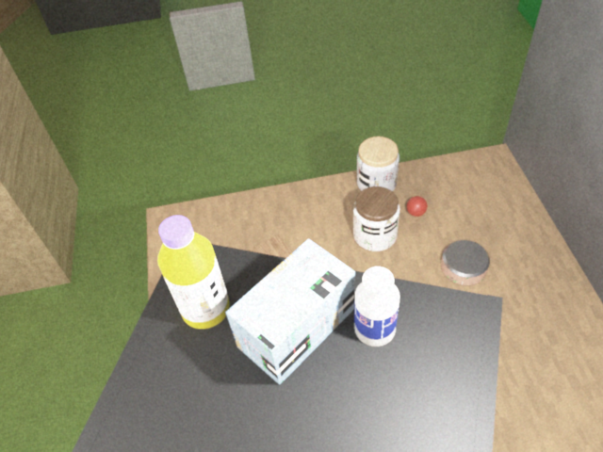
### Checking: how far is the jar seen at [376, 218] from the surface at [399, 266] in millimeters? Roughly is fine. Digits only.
115

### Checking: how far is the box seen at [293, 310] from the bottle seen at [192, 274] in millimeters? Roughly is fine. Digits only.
105

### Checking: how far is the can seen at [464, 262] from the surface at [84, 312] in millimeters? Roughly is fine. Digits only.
1390

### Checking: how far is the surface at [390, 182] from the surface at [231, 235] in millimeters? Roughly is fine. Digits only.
340

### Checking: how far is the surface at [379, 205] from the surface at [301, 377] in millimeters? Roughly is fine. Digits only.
503

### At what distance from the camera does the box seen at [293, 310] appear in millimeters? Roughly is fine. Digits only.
565

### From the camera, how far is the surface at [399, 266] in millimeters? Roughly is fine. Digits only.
1080

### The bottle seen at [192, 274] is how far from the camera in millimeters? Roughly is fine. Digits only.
567

